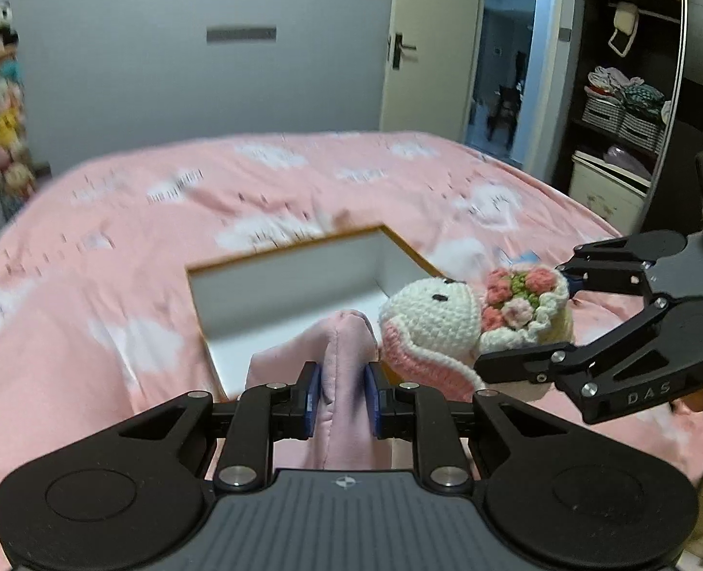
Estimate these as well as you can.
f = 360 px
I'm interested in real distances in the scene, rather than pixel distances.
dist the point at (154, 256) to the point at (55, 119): 182 cm
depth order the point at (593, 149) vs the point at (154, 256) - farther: the point at (593, 149)
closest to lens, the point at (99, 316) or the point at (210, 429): the point at (210, 429)
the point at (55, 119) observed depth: 139 cm
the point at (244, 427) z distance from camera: 8 cm
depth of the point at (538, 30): 246 cm
